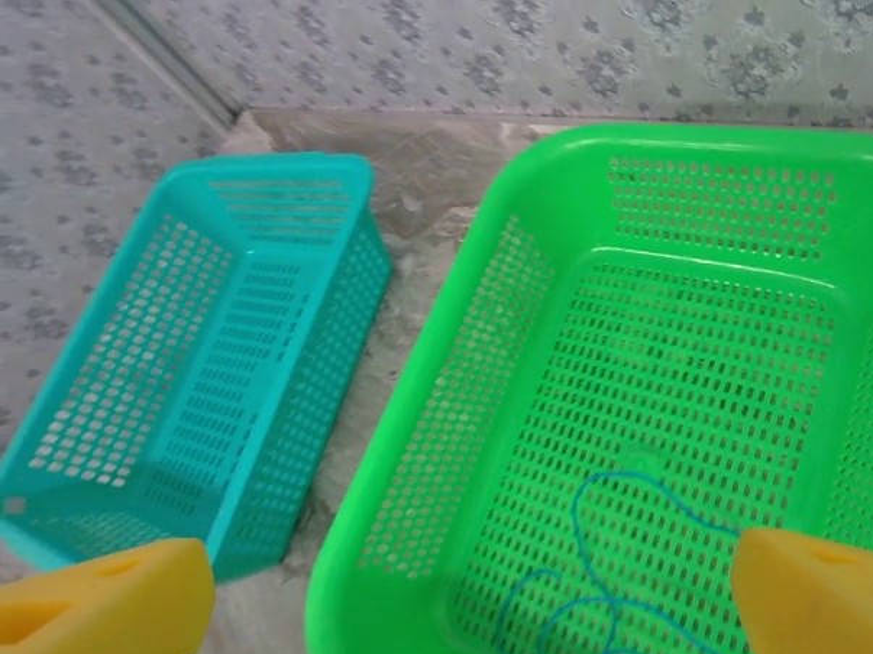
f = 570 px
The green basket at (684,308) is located 33.6 centimeters from the end effector's fingertips.
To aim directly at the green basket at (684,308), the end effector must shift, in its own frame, down.
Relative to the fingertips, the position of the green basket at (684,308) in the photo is higher.
